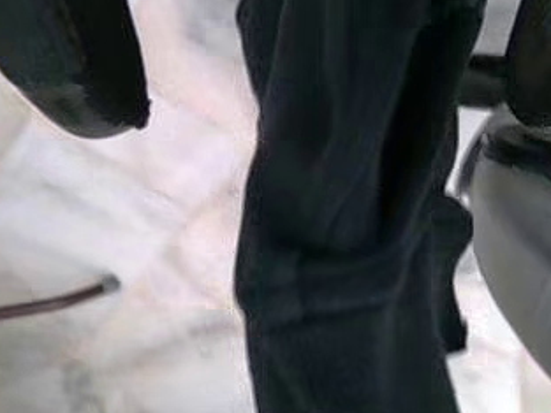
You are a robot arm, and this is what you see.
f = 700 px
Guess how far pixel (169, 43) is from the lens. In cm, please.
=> Approx. 92.7 centimeters.
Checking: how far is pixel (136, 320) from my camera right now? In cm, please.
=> Approx. 119.3 centimeters.
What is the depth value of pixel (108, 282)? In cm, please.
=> Approx. 115.0 centimeters.
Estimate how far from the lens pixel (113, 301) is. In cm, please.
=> Approx. 117.6 centimeters.
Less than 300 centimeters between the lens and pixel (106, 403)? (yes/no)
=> Yes.
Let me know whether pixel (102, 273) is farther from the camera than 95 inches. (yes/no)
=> No.
